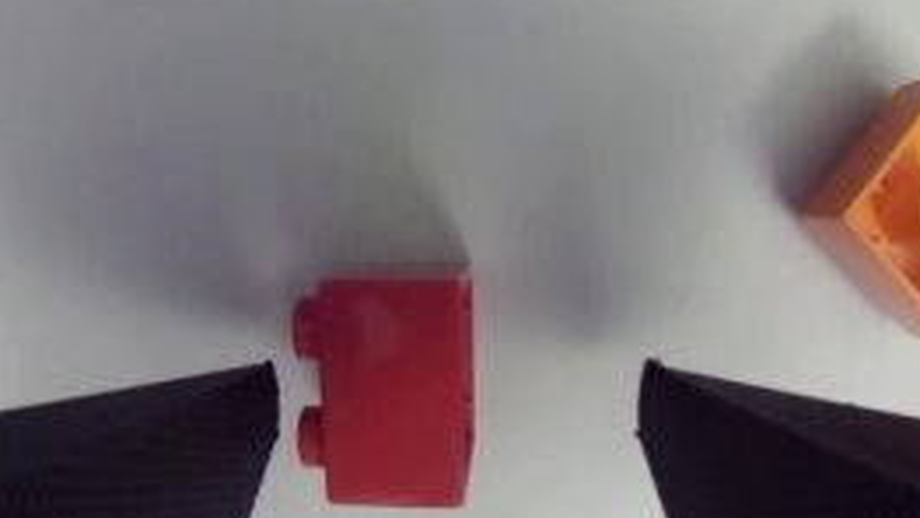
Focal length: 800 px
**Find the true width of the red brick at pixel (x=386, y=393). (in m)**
0.021 metres

